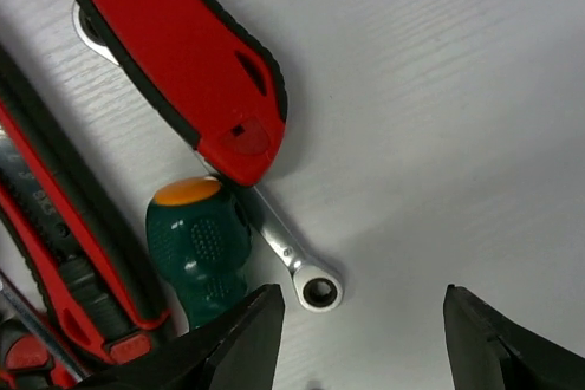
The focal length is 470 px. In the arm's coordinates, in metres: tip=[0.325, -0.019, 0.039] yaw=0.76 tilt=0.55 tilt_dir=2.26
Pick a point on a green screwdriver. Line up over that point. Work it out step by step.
Green screwdriver: at (195, 223)
Going straight down, the gripper lands at: (358, 256)
Offset right in the picture ≈ -0.052 m
Offset up in the picture ≈ 0.022 m
Picture right, in the arm's axes = (cos(yaw), sin(yaw)) = (cos(0.76), sin(0.76)) = (0.725, 0.689)
Picture up, in the arm's axes = (-sin(yaw), cos(yaw)) = (-0.689, 0.725)
Move = offset right × picture right + offset up × picture up = -0.052 × (0.725, 0.689) + 0.022 × (-0.689, 0.725) = (-0.053, -0.020) m
Goal = tip + move = (0.325, -0.019) + (-0.053, -0.020) = (0.272, -0.039) m
Distance to move = √((-0.053)² + (-0.020)²) = 0.057 m
Lined up to begin with (within 0.02 m)? 0.057 ≥ 0.02, so no
